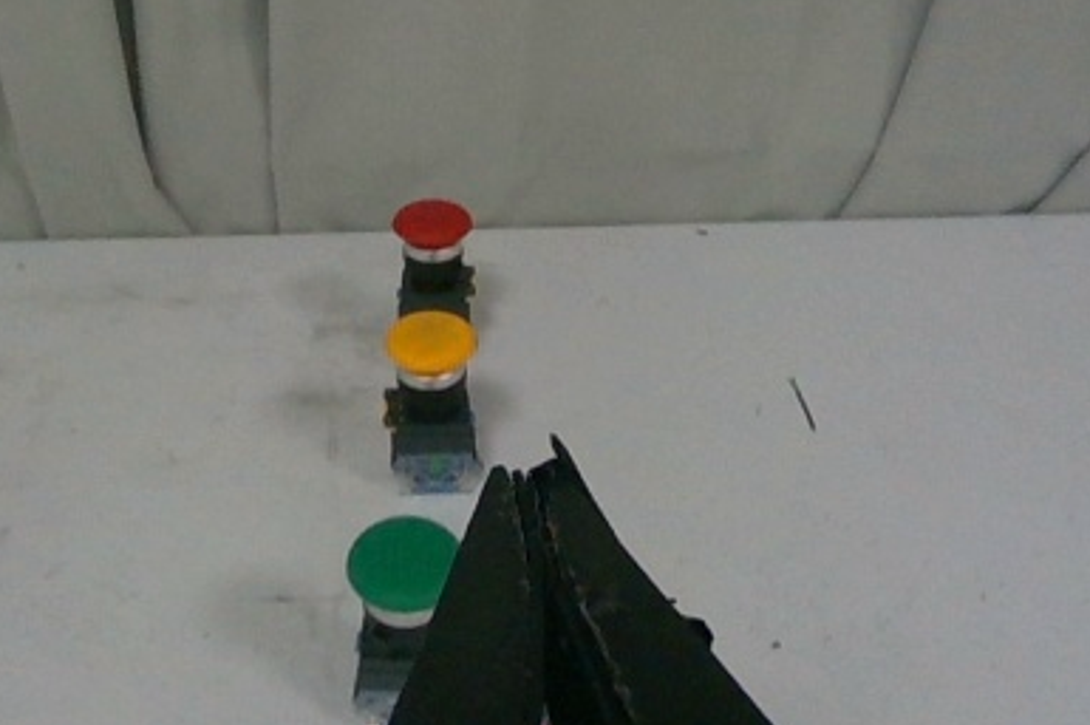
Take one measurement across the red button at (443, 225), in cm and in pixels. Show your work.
True size: about 3.6 cm
Endpoints: (394, 225), (471, 225)
Apparent size = 471 - 394 = 77 px
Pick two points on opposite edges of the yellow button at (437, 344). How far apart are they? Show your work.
True size: about 3.5 cm
Endpoints: (386, 344), (474, 344)
Apparent size = 474 - 386 = 88 px
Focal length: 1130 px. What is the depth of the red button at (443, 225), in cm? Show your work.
Distance from the camera = focal length * true size / apparent size = 1130 * 3.6 / 77 = 52.8 cm
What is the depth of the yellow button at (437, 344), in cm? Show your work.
Distance from the camera = focal length * true size / apparent size = 1130 * 3.5 / 88 = 44.9 cm
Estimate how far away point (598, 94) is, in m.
0.603
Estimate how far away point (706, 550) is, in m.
0.455
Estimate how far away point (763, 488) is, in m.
0.483
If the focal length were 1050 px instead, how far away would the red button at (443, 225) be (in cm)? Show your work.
Distance from the camera = focal length * true size / apparent size = 1050 * 3.6 / 77 = 49.1 cm
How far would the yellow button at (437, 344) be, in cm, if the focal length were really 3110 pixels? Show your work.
Distance from the camera = focal length * true size / apparent size = 3110 * 3.5 / 88 = 123.7 cm
